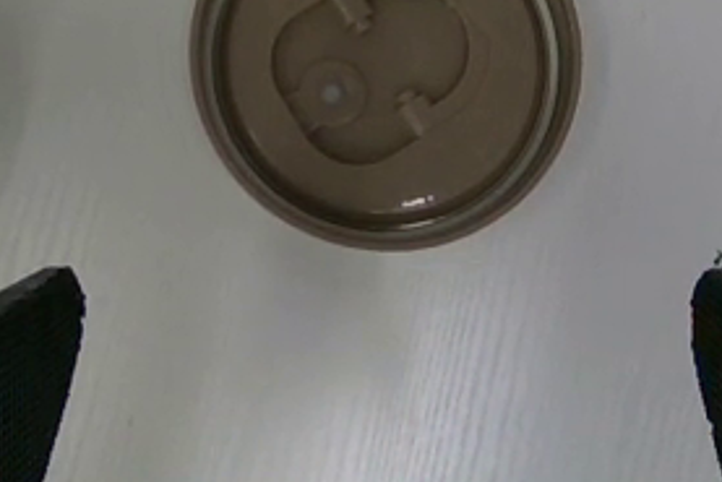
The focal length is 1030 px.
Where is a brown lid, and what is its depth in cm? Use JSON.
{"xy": [384, 50], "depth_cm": 30.9}
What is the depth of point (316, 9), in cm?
30.7
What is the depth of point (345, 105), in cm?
30.5
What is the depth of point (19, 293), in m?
0.13
